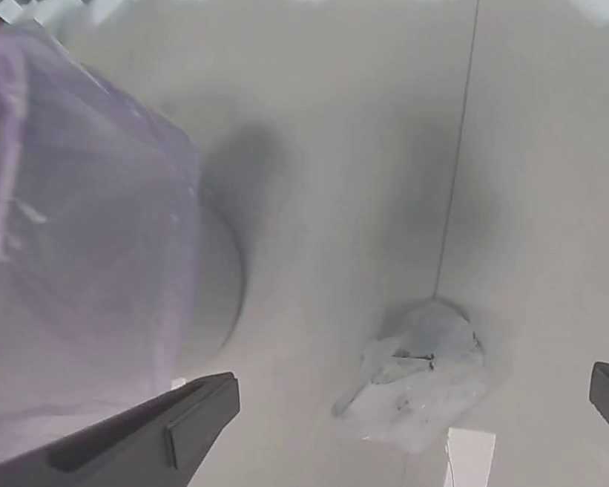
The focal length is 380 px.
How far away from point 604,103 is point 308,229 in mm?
304

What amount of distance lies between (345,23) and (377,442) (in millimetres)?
416

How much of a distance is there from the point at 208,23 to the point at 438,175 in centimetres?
36.5

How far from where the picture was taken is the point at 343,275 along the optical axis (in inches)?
13.14

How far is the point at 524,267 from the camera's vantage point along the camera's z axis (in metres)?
0.276

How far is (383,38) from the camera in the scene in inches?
14.36

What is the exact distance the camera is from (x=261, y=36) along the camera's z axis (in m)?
0.424

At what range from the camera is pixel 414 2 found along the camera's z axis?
36.1cm

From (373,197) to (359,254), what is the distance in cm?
5.2

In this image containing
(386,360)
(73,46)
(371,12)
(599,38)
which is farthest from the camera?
(73,46)

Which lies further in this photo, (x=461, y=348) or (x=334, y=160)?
(x=334, y=160)

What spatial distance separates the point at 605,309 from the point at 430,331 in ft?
0.477

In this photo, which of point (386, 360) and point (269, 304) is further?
point (269, 304)

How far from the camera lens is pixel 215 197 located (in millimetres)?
397

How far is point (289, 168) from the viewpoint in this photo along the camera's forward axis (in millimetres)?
373

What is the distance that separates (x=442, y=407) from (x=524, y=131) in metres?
0.243

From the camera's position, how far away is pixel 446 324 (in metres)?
0.279

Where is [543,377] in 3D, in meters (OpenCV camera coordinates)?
(0.177, 0.110, 0.253)

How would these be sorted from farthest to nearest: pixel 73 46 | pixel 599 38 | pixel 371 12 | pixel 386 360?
pixel 73 46 > pixel 371 12 > pixel 599 38 > pixel 386 360

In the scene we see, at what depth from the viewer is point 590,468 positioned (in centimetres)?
22.2

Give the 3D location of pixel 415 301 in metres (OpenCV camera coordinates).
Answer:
(0.089, 0.049, 0.306)

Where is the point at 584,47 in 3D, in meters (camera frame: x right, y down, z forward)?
(0.269, -0.193, 0.278)

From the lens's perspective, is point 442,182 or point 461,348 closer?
point 461,348
